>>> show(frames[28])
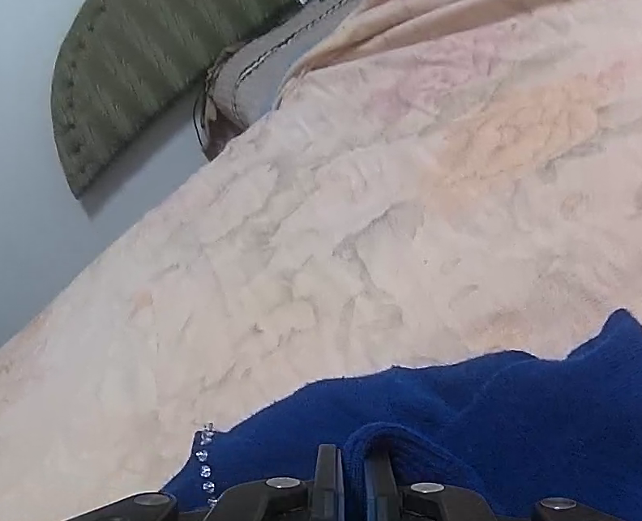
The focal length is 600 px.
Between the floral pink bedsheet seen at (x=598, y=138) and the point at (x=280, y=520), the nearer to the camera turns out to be the point at (x=280, y=520).
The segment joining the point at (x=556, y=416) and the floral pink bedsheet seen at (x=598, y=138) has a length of fourteen centimetres.
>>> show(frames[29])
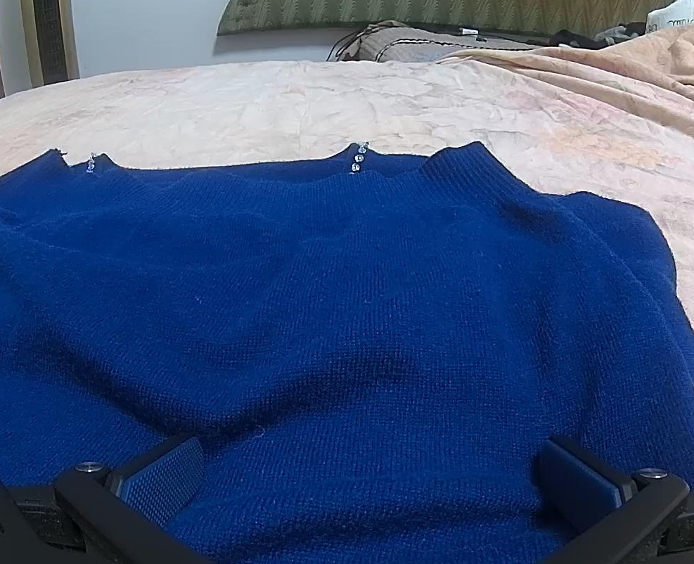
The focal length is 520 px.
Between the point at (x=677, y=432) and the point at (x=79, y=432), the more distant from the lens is the point at (x=79, y=432).
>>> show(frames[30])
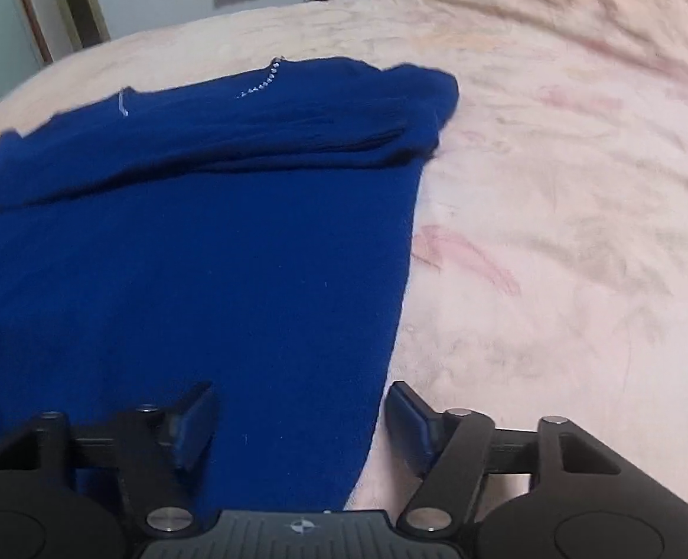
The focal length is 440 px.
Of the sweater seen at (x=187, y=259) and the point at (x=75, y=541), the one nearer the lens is the point at (x=75, y=541).
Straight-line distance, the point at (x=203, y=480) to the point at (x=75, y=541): eight centimetres.
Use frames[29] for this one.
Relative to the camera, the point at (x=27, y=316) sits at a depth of sixteen centimetres.
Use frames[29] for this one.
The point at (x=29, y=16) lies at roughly one hundred one centimetres from the camera.
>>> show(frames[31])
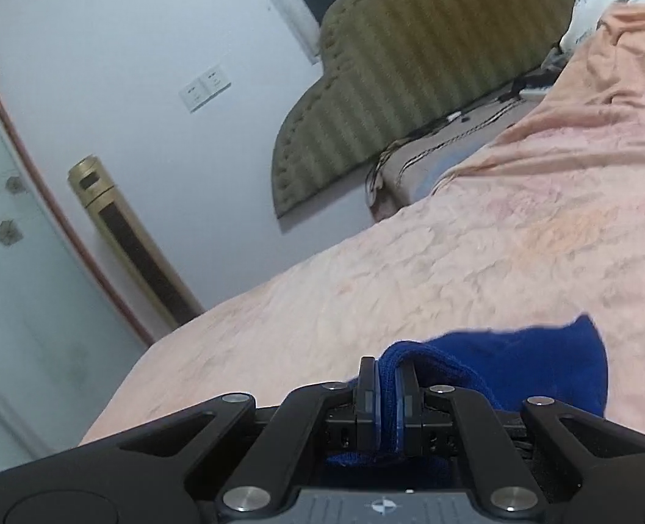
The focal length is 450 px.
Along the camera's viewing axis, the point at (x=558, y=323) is thirty-one centimetres out.
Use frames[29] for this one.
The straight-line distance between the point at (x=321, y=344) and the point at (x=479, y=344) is five centimetres.
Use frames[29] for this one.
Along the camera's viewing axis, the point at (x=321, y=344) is fifteen centimetres out.
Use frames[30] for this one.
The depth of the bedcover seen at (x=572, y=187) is twenty-three centimetres.
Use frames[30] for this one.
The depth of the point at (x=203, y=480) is twelve centimetres.
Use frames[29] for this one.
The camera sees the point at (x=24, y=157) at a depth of thirty-nine centimetres.
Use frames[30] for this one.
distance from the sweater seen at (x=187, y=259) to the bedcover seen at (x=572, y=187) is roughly twenty-two centimetres
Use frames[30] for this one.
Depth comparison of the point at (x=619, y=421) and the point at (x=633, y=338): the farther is the point at (x=633, y=338).
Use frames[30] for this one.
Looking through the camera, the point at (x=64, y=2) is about ninety-eight centimetres away.
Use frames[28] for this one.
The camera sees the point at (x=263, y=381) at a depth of twenty-seven centimetres.
